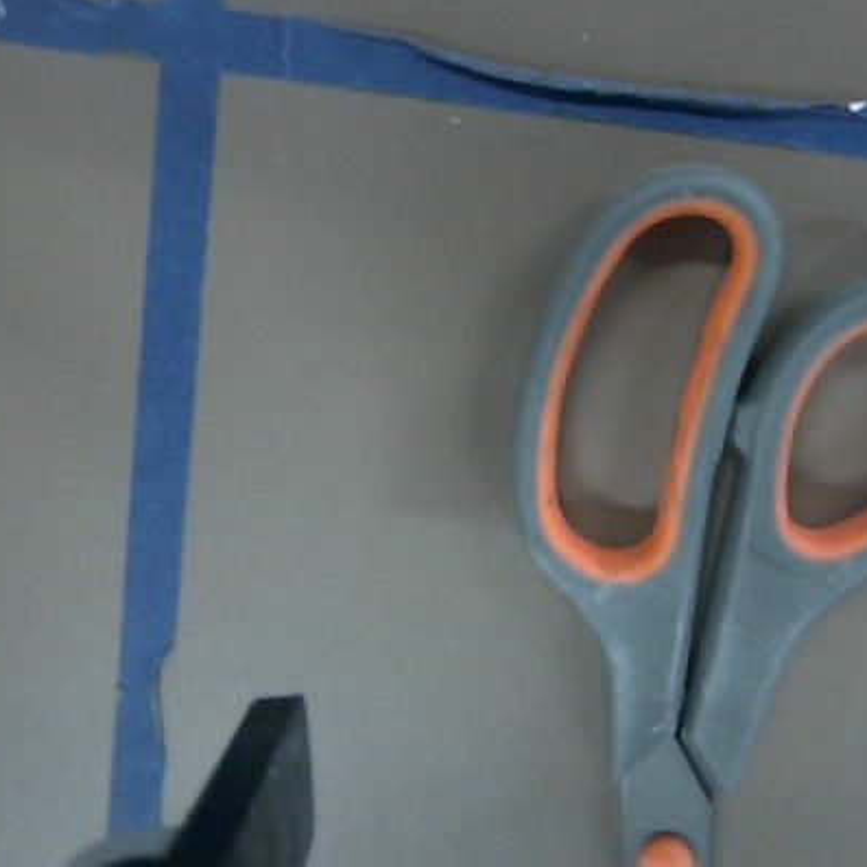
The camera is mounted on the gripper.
TCP advance needed to reach the scissors handle at column 634, row 592: 1.0cm
fingertip centering move for the scissors handle at column 634, row 592: right: 0.4cm; up: 1.6cm
